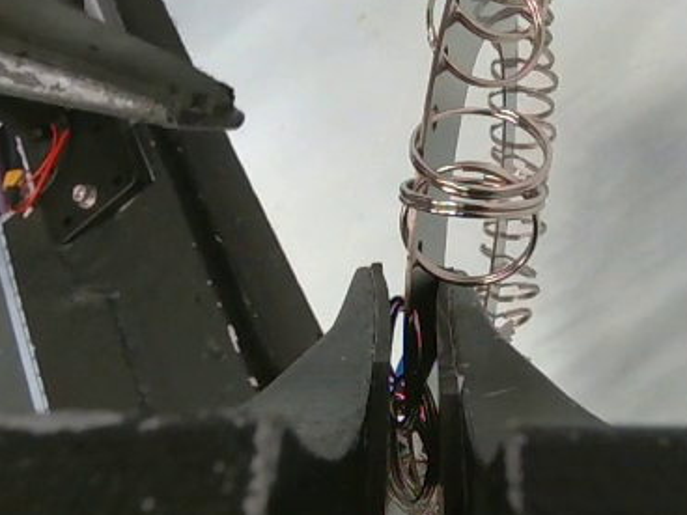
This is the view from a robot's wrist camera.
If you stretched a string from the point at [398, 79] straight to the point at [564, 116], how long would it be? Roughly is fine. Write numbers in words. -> Three inches
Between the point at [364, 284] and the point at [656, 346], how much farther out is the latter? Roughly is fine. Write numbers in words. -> Six inches
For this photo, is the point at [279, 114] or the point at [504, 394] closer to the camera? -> The point at [504, 394]
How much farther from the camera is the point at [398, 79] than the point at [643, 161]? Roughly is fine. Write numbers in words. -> Three inches
